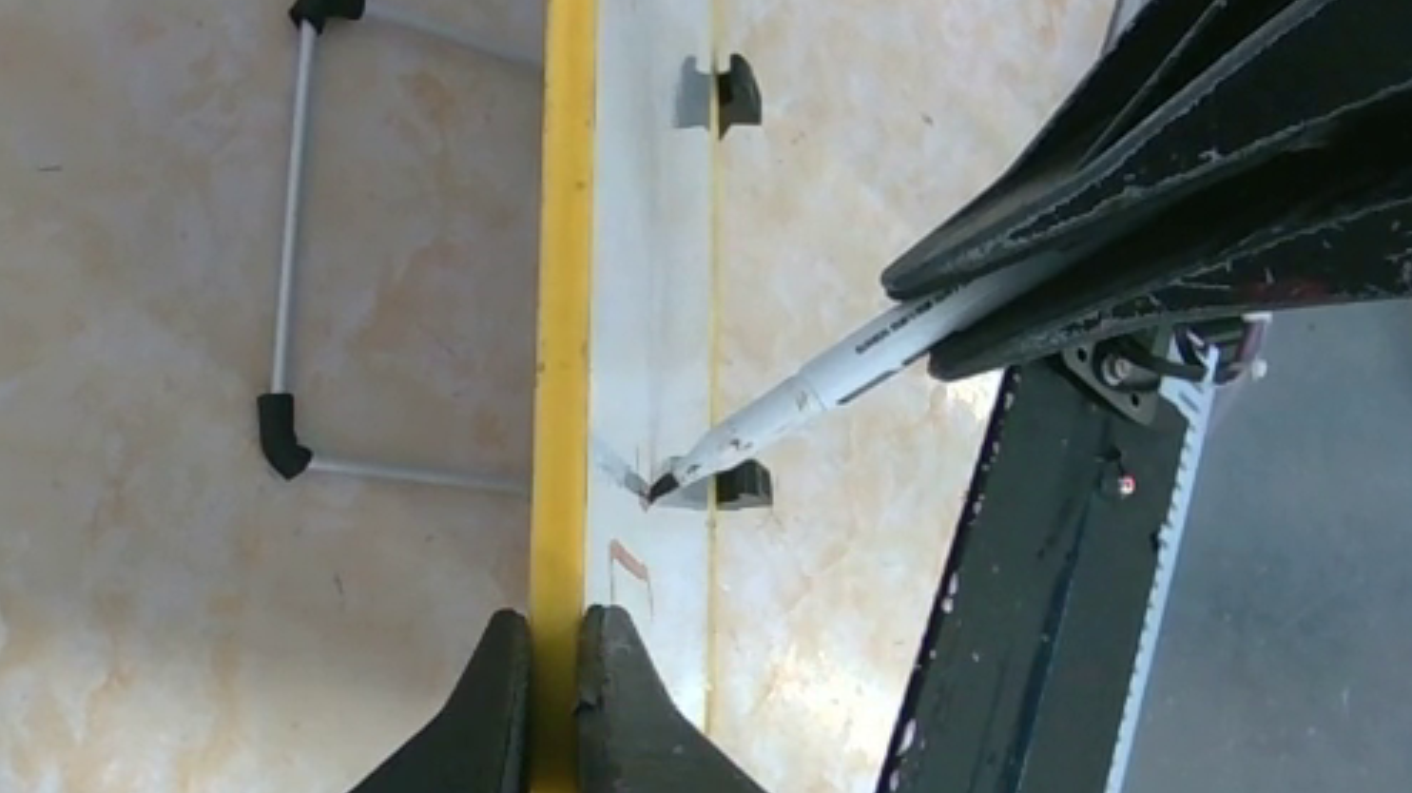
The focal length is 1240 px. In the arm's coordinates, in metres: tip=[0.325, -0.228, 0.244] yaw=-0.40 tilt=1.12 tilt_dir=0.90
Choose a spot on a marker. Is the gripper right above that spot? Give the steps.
Marker: at (917, 323)
Where the gripper would land: (180, 675)
Offset right in the picture ≈ 0.077 m
Offset up in the picture ≈ 0.056 m
Picture right, in the arm's axes = (cos(yaw), sin(yaw)) = (cos(-0.40), sin(-0.40)) = (0.921, -0.389)
Picture up, in the arm's axes = (-sin(yaw), cos(yaw)) = (0.389, 0.921)
Move = offset right * picture right + offset up * picture up = 0.077 * (0.921, -0.389) + 0.056 * (0.389, 0.921) = (0.093, 0.022) m
Goal = tip + move = (0.325, -0.228) + (0.093, 0.022) = (0.418, -0.206) m
Distance to move = sqrt(0.093^2 + 0.022^2) = 0.096 m
Lined up (within 0.02 m)? 0.096 >= 0.02, so no
